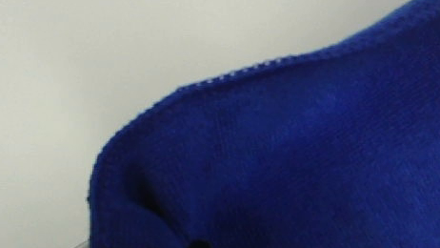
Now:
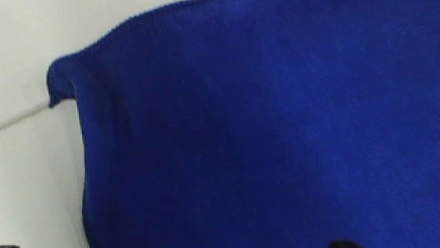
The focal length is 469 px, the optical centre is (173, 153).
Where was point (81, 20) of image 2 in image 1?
[88, 166]
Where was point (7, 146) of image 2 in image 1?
out of view
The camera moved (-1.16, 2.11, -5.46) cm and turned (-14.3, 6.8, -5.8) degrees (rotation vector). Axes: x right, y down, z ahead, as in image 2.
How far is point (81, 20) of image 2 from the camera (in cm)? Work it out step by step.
Same point in image 1: (88, 166)
Lens distortion: small
With the camera's turn undone = (88, 166) rotated by (14.3, -6.8, 5.8) degrees = (31, 34)
Disparity in x = 31 - 81 = -50 px
Pixels from centre = 31 - 173 = -142 px
Depth = (focal length × move right - pixels from centre × move ahead) / disparity = (469 × (-1.16) - (-142) × (-5.46)) / (-50) = (-544.04 - 775.32) / (-50) = -1319.36 / (-50) = 26.4 cm
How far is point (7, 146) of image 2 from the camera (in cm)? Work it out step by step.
Same point in image 1: out of view, so can't triangulate
Estimated depth ≈ 25.1 cm
